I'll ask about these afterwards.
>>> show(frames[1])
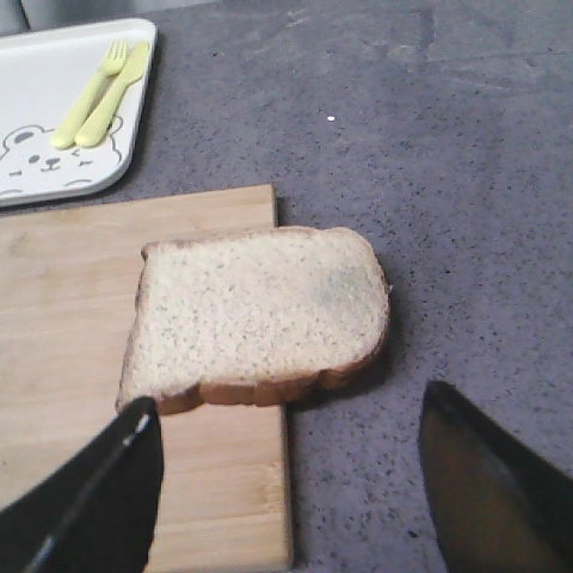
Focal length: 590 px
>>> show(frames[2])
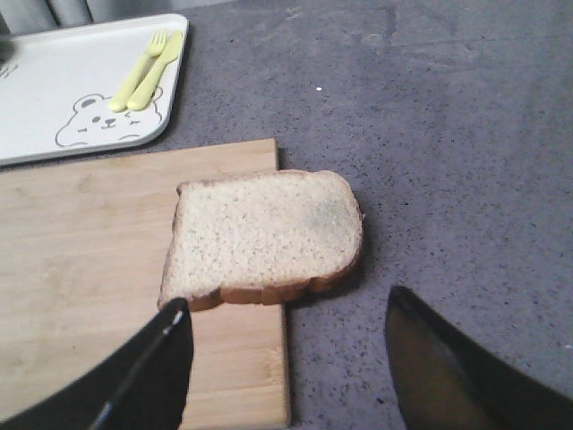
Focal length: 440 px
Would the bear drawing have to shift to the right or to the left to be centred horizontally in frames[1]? right
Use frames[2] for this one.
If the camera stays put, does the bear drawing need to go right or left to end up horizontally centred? right
